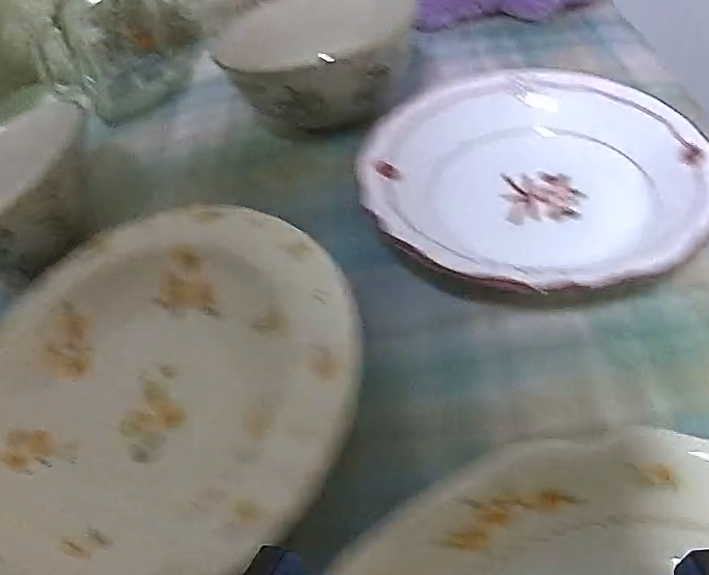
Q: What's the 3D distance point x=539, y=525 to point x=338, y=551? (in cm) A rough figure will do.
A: 7
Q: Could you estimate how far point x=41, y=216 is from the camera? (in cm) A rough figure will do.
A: 32
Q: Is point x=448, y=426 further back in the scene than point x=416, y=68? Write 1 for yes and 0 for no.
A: 0
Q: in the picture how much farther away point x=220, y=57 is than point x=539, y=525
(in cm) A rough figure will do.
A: 18
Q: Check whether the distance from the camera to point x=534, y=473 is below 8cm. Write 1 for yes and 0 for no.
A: 0
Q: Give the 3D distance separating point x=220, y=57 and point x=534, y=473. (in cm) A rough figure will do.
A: 30
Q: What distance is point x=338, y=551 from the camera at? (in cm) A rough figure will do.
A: 21
